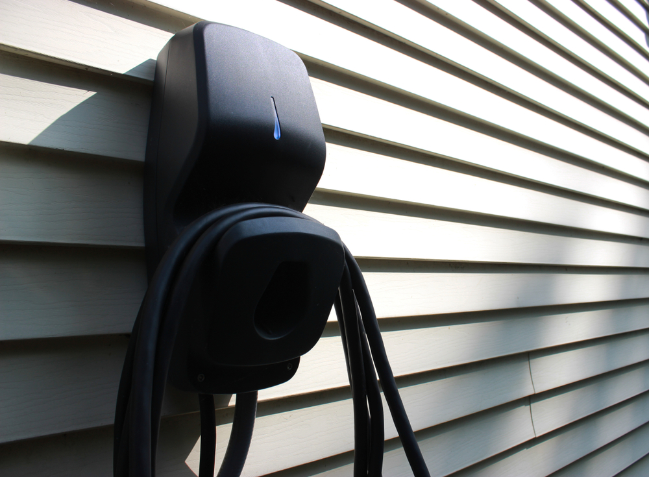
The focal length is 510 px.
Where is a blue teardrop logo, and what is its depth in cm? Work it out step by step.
Pixel: (277, 121)
Edges: (273, 97), (278, 138)
Apparent span = sqrt((278 - 273)^2 + (138 - 97)^2) = 41 px
True span: about 4.9 cm
Depth = focal length * true span / apparent span = 510 * 4.9 / 41 = 61.0 cm
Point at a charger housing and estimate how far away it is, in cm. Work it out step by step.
Pixel: (222, 164)
Edges: (219, 24), (256, 387)
Apparent span = sqrt((256 - 219)^2 + (387 - 24)^2) = 365 px
True span: about 42.1 cm
Depth = focal length * true span / apparent span = 510 * 42.1 / 365 = 58.8 cm
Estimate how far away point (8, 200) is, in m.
0.623
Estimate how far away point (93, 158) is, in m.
0.683
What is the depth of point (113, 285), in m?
0.683
